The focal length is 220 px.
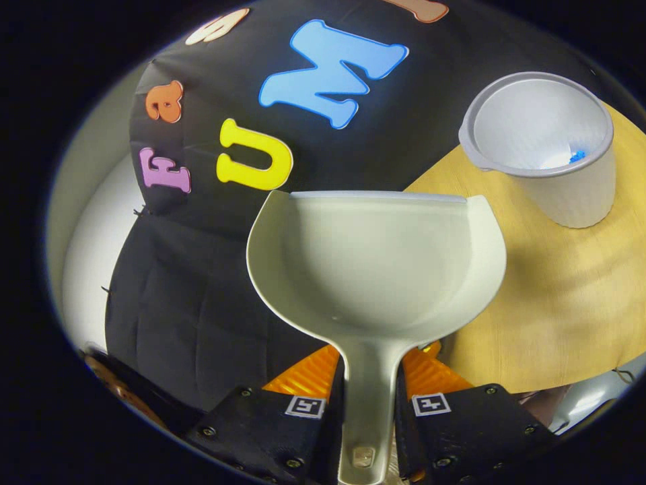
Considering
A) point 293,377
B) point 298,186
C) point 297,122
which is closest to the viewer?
point 293,377

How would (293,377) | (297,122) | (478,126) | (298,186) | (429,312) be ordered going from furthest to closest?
(298,186) > (297,122) > (478,126) > (429,312) > (293,377)

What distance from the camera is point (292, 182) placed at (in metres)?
0.709

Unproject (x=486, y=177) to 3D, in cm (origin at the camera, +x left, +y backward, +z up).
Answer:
(-39.8, -40.1, 19.3)

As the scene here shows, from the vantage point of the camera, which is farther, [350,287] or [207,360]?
[207,360]

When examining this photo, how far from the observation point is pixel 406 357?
100 millimetres

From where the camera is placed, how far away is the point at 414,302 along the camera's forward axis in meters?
0.141

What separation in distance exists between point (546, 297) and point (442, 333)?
32.5 cm

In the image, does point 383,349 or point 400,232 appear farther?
point 400,232

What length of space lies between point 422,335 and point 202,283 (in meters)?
0.922

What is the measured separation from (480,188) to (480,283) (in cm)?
45.1

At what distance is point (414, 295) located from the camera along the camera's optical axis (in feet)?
0.470

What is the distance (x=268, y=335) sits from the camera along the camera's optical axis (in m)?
0.801

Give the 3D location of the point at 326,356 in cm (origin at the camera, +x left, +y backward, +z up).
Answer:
(0.1, -10.9, -7.5)

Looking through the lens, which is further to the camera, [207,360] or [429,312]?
[207,360]

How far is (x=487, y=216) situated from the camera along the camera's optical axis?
0.130 metres

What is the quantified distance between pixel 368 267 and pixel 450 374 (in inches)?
4.17

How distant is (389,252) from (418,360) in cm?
9.4

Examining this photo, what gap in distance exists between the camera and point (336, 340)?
0.114 metres

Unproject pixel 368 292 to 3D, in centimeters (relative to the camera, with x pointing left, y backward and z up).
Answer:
(-3.3, -15.3, -4.2)

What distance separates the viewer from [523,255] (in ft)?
0.889

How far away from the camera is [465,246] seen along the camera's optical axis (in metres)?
0.145

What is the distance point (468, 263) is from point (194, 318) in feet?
3.013
